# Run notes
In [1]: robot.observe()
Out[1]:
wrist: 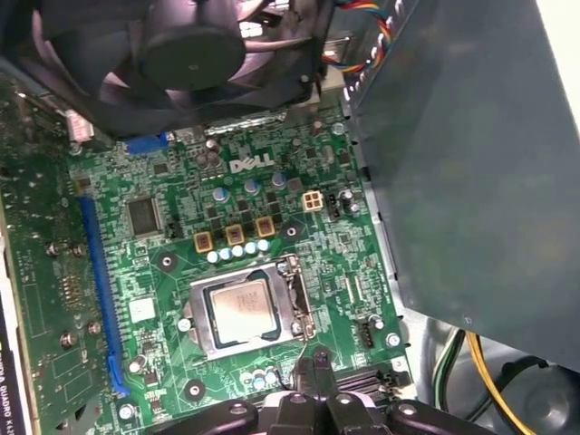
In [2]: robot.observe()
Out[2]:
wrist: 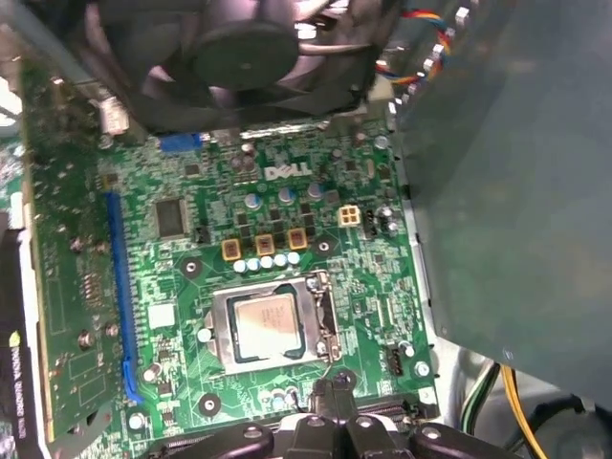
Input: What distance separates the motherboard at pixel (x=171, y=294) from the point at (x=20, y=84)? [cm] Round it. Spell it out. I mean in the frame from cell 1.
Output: Thirteen centimetres
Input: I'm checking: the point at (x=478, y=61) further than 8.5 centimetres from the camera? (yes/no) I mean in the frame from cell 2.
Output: Yes
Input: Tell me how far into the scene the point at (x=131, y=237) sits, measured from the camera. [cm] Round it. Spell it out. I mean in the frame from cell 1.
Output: Twenty-one centimetres
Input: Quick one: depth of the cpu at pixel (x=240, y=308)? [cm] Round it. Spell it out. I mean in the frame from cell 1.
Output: Twenty centimetres
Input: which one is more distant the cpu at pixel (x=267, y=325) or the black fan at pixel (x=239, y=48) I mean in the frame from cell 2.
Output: The cpu
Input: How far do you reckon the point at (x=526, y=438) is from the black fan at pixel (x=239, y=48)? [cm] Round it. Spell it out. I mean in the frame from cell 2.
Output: Twenty-one centimetres
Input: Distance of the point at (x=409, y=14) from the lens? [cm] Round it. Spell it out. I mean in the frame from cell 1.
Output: Fourteen centimetres
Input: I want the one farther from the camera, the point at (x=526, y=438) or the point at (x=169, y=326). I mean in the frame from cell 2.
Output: The point at (x=169, y=326)
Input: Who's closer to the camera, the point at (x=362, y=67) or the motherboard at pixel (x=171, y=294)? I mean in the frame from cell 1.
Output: The point at (x=362, y=67)
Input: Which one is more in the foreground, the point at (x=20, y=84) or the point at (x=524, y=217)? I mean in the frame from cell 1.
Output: The point at (x=524, y=217)
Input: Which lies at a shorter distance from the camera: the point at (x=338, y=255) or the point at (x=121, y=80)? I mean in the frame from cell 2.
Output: The point at (x=121, y=80)
